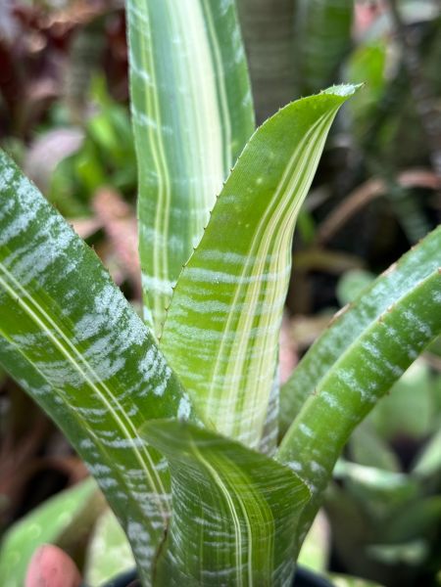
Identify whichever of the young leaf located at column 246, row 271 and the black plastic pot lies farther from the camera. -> The black plastic pot
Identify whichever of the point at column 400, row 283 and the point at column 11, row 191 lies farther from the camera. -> The point at column 400, row 283
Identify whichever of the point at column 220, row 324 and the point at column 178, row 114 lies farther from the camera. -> The point at column 178, row 114
